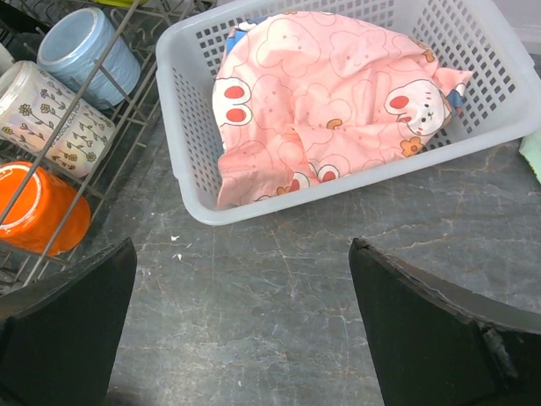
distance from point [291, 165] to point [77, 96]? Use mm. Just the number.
224
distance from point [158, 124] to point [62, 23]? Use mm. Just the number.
167
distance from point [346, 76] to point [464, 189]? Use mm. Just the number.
183
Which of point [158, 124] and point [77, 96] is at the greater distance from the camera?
point [158, 124]
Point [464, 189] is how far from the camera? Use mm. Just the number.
439
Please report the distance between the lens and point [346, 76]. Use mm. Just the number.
430
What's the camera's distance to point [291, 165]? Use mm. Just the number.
413
